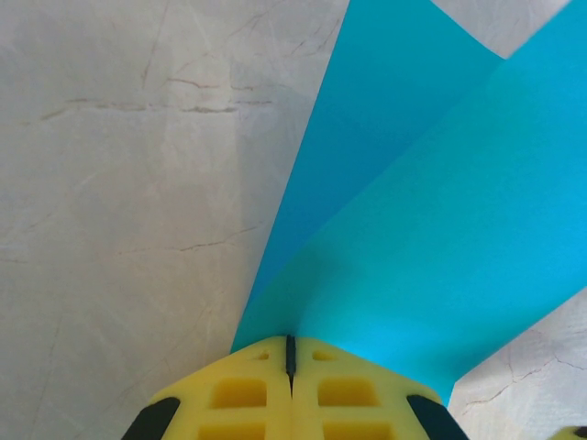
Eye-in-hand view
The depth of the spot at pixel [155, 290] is 2.9 inches.
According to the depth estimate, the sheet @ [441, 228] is 4.3 inches from the camera.
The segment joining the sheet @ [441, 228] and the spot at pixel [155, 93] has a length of 3.4 inches.
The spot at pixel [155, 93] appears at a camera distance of 2.5 inches.
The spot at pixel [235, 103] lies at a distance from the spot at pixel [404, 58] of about 1.7 inches.
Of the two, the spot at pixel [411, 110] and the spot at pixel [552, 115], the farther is the spot at pixel [552, 115].
